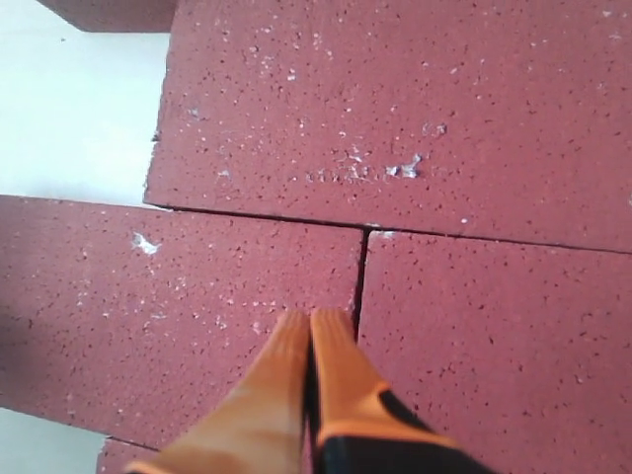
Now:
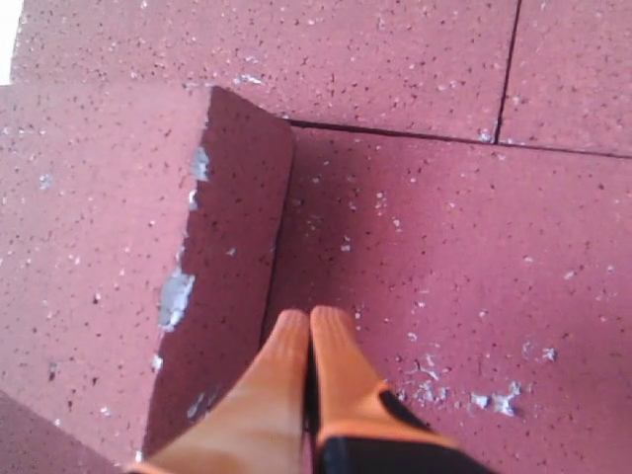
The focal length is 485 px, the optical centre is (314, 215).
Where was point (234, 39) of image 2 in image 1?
out of view
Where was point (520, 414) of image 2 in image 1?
[421, 174]
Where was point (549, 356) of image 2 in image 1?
[440, 129]
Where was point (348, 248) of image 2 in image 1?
[293, 76]
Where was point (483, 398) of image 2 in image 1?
[394, 168]
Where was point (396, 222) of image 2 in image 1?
[328, 51]
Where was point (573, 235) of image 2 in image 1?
[454, 40]
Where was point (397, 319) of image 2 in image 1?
[330, 122]
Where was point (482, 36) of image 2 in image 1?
out of view
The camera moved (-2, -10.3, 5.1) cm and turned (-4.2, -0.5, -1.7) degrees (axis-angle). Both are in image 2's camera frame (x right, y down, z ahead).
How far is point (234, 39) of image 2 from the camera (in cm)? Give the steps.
Match in image 1: out of view, so can't triangulate
Depth ≈ 21.2 cm
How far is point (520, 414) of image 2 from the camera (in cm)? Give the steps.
Match in image 1: (421, 174)
Lens distortion: small
Without the rotation = (421, 174) rotated by (4.2, 0.5, 1.7) degrees = (428, 141)
Shift in y = 141 − 414 = -273 px
Pixels from centre = 141 − 215 = -74 px
Depth = (focal length × move down − pixels from centre × move ahead) ÷ shift = (485 × (-10.3) − (-74) × 5.1) ÷ (-273) = (-4995.5 − (-377.4)) ÷ (-273) = -4618.1 ÷ (-273) = 16.9 cm
